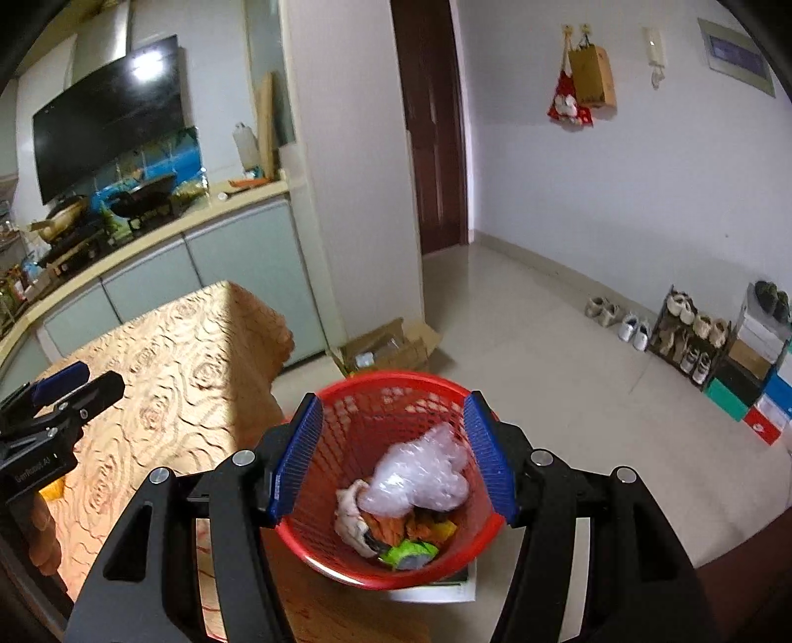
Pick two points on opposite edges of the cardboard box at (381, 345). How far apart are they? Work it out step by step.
Physical size ≈ 34.2 cm
Endpoints: (337, 349), (439, 342)
Size in pixels = sqrt((439 - 337)^2 + (349 - 342)^2) = 102 px
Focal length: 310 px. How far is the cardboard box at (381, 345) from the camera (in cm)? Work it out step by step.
Depth = focal length * physical size / size in pixels = 310 * 34.2 / 102 = 103.9 cm
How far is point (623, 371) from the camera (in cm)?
103.8
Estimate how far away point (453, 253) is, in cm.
212.1
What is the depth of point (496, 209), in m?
1.950
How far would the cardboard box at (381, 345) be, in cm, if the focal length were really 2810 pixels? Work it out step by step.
Depth = focal length * physical size / size in pixels = 2810 * 34.2 / 102 = 942.2 cm
